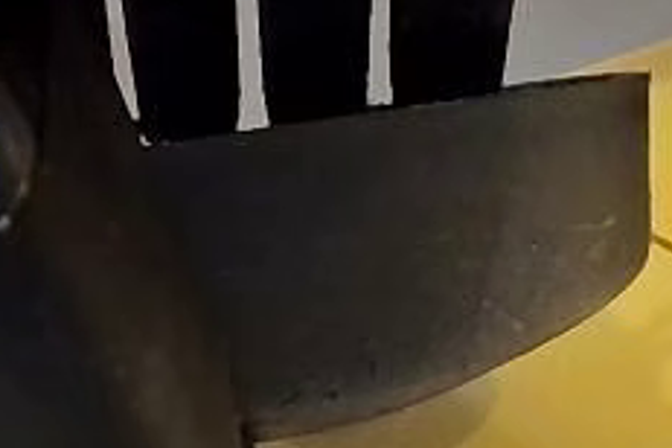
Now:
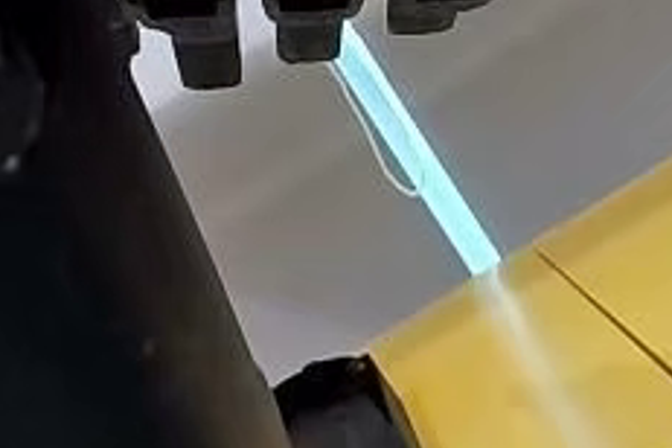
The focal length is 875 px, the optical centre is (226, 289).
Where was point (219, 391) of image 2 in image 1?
on the gripper
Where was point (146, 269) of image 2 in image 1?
on the gripper
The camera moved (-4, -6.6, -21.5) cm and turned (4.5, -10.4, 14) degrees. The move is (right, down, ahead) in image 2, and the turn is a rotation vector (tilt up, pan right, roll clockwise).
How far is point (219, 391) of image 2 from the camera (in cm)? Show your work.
Same point in image 1: it moves with the camera, so can't triangulate
Depth by eye ≈ 7.5 cm
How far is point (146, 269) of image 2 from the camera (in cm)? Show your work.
Same point in image 1: it moves with the camera, so can't triangulate
Depth by eye ≈ 6.8 cm
